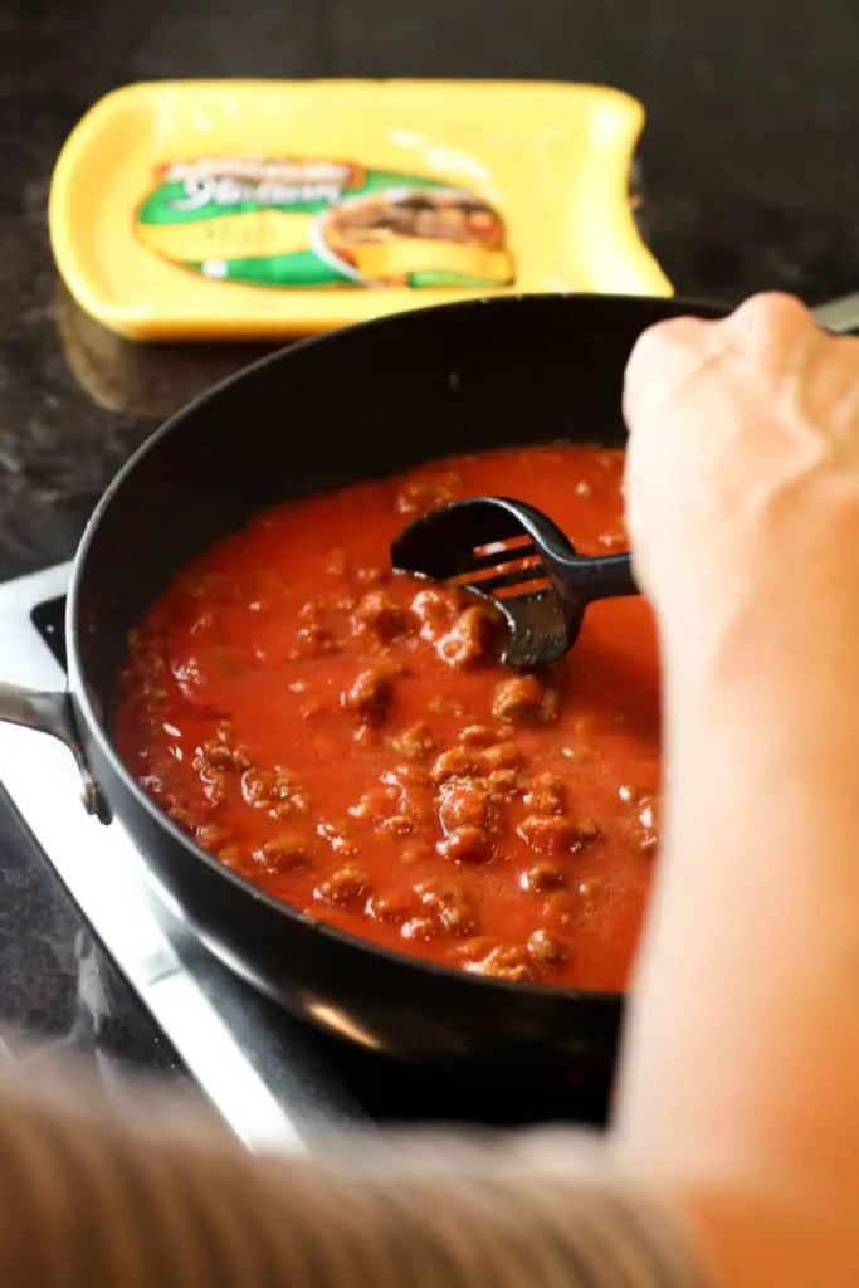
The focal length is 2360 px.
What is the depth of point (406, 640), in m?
0.858
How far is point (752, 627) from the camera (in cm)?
60.9
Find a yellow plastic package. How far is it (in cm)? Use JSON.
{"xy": [342, 204], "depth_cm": 110.9}
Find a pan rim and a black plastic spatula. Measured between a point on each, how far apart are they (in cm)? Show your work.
Pan rim: at (107, 741), depth ≈ 71.2 cm
Black plastic spatula: at (515, 571), depth ≈ 85.8 cm
Difference across the image ≈ 14.0 cm
Depth difference = 85.8 - 71.2 = 14.6 cm
Straight-line distance = sqrt(difference across the image^2 + depth difference^2) = sqrt(14.0^2 + 14.6^2) = 20.2 cm
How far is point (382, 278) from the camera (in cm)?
106.7
